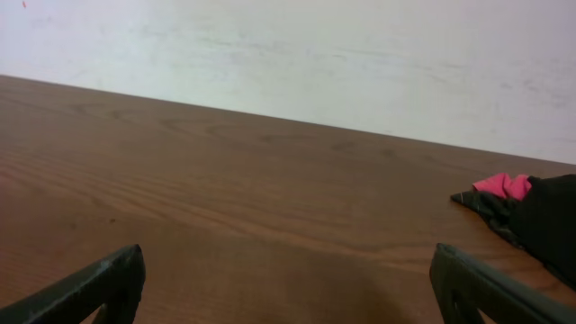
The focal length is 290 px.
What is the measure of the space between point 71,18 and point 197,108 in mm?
307

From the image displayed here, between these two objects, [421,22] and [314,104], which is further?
[314,104]

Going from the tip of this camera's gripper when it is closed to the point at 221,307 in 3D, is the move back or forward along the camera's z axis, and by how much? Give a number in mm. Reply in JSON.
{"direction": "forward", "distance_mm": 159}

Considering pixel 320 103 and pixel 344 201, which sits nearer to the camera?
pixel 344 201

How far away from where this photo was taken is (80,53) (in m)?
0.623

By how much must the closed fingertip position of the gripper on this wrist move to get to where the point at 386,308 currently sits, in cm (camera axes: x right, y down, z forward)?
(9.4, 10.1, 17.3)

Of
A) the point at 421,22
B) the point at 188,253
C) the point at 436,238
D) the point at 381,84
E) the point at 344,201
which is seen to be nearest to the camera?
the point at 188,253

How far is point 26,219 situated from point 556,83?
808mm

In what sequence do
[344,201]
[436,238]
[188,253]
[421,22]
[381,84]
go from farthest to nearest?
[381,84] → [421,22] → [344,201] → [436,238] → [188,253]

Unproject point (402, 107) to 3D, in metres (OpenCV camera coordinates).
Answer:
(0.228, -0.104, 0.566)

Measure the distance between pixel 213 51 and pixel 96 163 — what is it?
299mm

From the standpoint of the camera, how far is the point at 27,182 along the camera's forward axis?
37.1 centimetres

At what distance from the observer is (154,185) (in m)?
0.389

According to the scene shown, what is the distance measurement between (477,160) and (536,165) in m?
0.116

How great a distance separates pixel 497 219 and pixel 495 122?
0.261m

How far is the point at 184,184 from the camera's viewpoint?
397mm

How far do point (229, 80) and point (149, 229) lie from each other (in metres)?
0.366

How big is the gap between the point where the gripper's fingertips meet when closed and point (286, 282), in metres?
0.206

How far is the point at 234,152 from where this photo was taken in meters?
0.483

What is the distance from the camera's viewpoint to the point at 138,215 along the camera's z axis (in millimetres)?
340

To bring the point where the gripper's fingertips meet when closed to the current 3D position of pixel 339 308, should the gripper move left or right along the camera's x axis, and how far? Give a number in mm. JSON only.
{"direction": "right", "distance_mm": 50}

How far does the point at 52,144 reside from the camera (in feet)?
1.482

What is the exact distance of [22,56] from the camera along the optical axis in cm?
64.9

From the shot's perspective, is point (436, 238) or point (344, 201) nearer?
point (436, 238)

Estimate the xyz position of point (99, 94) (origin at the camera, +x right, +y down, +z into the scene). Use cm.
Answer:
(-41.0, -14.5, 64.0)

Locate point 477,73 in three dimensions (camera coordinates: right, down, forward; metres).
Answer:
(0.344, -0.157, 0.518)

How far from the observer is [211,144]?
499 millimetres
